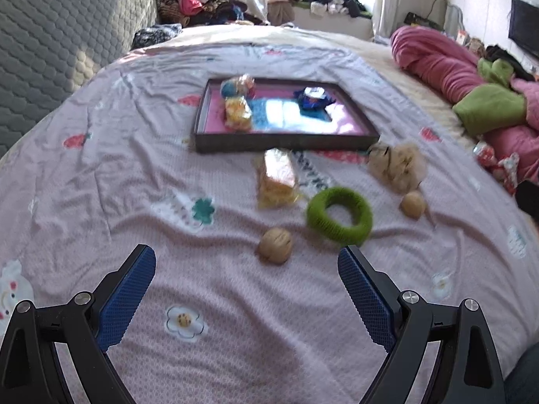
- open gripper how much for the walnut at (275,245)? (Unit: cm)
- Close to 3.2 cm.
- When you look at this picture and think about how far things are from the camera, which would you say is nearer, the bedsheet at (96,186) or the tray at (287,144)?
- The bedsheet, it seems.
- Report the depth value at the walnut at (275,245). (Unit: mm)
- Close to 216 mm.
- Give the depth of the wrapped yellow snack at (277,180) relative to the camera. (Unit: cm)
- I'd estimate 27.1 cm.
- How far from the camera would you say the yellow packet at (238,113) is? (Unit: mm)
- That's 391 mm.
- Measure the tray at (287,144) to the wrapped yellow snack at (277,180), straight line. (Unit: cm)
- They're about 10.5 cm apart.
